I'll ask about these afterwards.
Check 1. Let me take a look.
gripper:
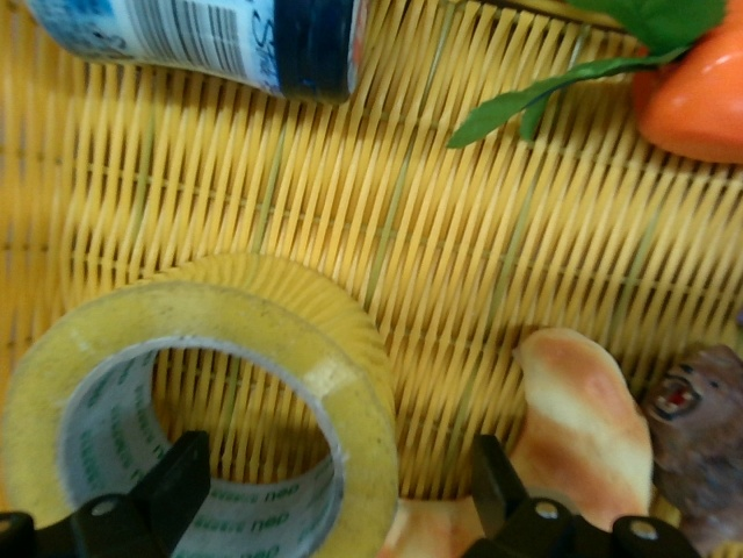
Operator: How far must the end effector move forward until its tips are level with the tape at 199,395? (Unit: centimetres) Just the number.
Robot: 1.3
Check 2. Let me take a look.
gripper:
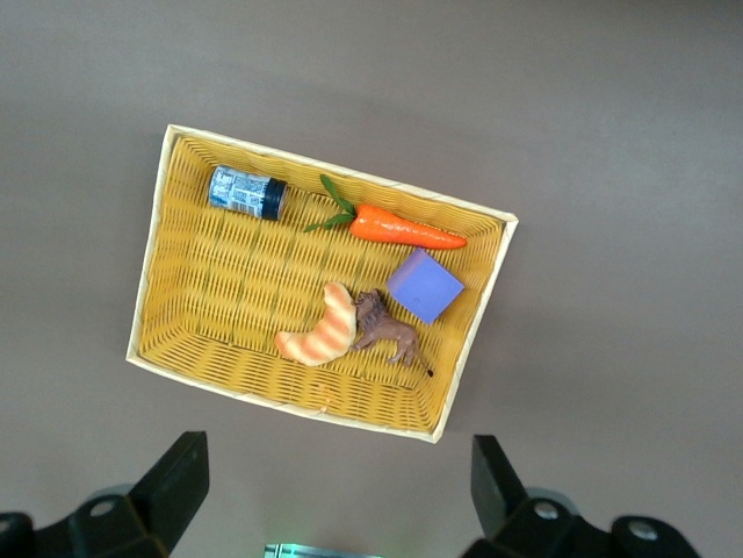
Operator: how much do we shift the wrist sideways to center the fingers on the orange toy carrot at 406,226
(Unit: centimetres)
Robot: 5.2 right
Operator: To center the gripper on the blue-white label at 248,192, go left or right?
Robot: left
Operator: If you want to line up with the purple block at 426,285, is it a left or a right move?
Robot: right
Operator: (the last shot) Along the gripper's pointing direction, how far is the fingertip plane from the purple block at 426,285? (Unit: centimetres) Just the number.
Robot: 34.5
